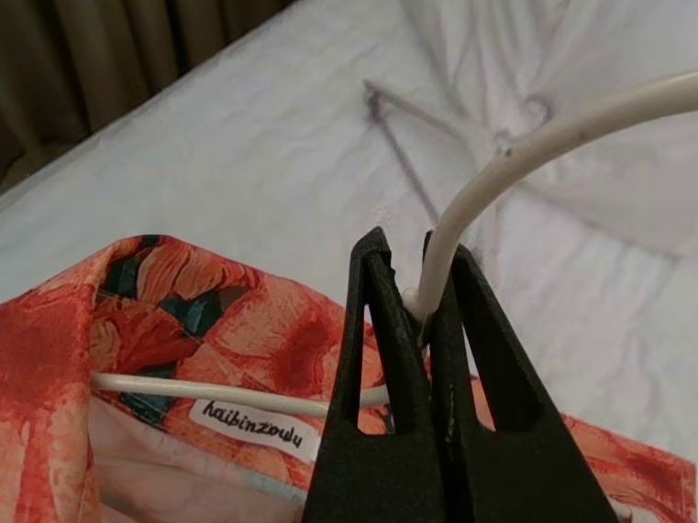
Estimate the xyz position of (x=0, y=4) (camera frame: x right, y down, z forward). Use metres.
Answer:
(-0.791, -0.585, 1.363)

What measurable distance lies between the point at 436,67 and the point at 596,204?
1.311 ft

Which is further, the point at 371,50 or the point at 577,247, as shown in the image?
the point at 371,50

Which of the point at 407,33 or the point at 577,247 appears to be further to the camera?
the point at 407,33

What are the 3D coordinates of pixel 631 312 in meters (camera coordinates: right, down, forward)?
(0.395, 0.072, 0.807)

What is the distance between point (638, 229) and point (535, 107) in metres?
0.24

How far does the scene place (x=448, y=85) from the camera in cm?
101.8

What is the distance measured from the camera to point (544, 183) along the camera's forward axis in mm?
879

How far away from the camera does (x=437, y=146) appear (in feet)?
3.17

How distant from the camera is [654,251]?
34.21 inches

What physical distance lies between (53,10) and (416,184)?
113.5 centimetres

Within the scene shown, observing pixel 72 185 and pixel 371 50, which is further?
pixel 371 50

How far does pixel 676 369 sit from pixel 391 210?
45.2 centimetres

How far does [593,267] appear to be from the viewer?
0.85 metres

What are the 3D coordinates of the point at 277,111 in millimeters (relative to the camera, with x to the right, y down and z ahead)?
(-121, -254, 1004)

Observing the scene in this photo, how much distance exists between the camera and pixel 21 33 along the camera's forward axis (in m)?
1.44

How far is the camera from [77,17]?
1460mm

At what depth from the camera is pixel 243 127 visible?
97.8cm

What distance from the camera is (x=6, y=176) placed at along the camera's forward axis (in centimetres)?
161.4

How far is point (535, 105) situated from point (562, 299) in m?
0.30

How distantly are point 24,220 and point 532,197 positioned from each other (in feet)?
2.45
